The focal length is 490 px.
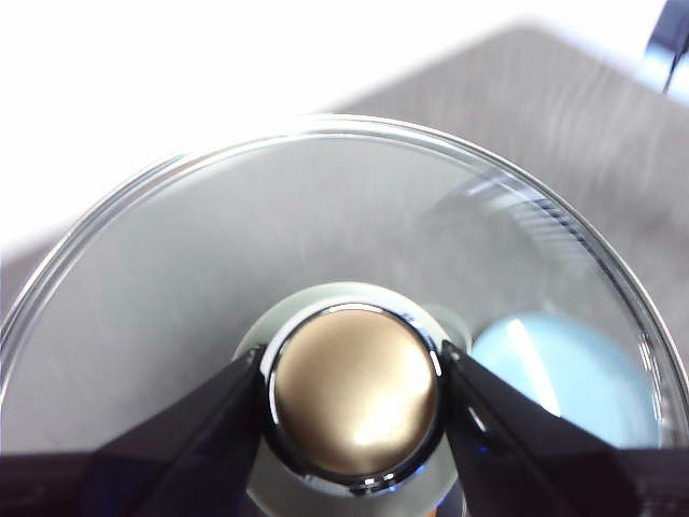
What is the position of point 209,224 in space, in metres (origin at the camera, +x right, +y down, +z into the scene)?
(-0.208, -0.050, 0.712)

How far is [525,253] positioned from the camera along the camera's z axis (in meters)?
0.663

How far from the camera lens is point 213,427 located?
0.088m

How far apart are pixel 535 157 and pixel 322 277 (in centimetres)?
39.8

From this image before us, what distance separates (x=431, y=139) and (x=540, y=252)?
49.5cm

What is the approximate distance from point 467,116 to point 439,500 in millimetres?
780

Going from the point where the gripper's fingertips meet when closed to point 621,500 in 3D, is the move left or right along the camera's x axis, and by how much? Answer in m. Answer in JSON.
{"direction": "right", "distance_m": 0.029}

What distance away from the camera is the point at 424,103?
869 mm

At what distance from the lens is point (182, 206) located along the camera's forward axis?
73.7 cm

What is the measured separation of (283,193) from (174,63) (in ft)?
0.743

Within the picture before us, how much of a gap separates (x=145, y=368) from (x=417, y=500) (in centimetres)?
50.7

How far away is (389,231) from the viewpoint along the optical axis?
0.695 metres

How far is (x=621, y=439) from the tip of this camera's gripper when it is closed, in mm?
490

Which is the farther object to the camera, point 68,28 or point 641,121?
point 641,121

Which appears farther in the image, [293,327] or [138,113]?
[138,113]

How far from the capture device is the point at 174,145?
0.730 m

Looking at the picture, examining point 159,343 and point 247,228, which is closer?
point 159,343

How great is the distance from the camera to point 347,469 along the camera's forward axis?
0.309ft

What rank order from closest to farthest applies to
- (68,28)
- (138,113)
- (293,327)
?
(293,327) < (68,28) < (138,113)

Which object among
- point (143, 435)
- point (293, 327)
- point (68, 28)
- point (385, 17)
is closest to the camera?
point (143, 435)

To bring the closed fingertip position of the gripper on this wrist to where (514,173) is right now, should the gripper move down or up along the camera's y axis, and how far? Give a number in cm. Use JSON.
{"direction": "up", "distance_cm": 6.5}

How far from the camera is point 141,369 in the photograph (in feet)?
1.896

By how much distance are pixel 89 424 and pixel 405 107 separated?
0.676m

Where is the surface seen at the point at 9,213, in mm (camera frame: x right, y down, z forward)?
(-449, -59, 642)

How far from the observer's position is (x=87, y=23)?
56.2cm

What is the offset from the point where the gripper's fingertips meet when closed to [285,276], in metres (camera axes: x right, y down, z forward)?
(-0.089, -0.004, 0.520)

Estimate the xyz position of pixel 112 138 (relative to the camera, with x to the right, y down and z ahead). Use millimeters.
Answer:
(-325, -164, 666)
